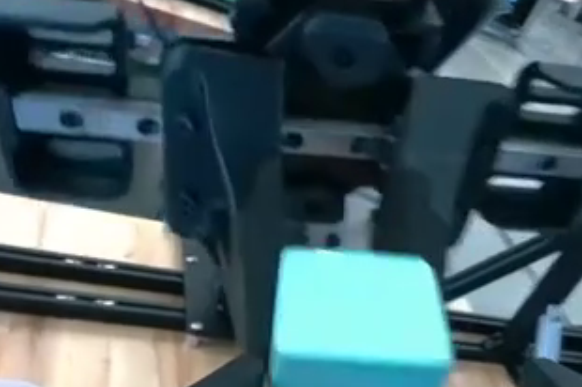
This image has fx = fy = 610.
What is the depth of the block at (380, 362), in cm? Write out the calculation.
Real size ~ 3.0 cm
Endpoints: (270, 355), (448, 367)
Apparent size = sqrt((448 - 270)**2 + (367 - 355)**2) = 178 px
Depth = focal length * real size / apparent size = 610 * 3.0 / 178 = 10.3 cm
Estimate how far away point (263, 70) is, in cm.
17.1
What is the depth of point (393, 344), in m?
0.103
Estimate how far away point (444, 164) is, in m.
0.182
